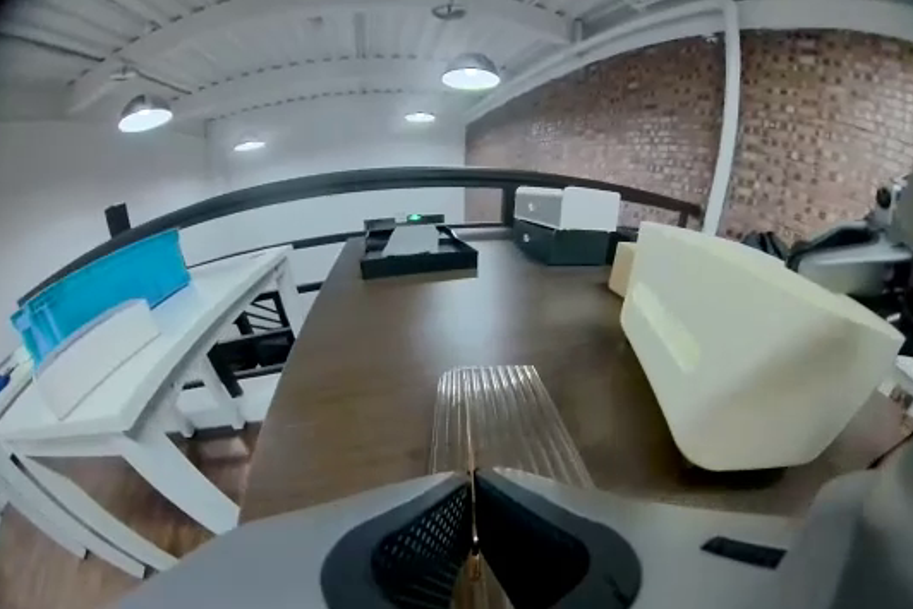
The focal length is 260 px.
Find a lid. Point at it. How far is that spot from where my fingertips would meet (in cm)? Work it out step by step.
Where the fingertips would meet: pixel (497, 453), depth: about 11.0 cm
Lid: pixel (488, 409), depth: about 19.3 cm
Ahead = object depth - fingertip depth = 19.3 - 11.0 = 8.3 cm
Right of the fingertips: about -0.1 cm
Down from the fingertips: about 0.4 cm
Distance = sqrt(ahead^2 + right^2 + down^2) = sqrt(8.3^2 + (-0.1)^2 + 0.4^2) = 8.3 cm
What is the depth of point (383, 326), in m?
0.30
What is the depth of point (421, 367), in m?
0.23
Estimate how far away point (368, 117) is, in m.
3.64
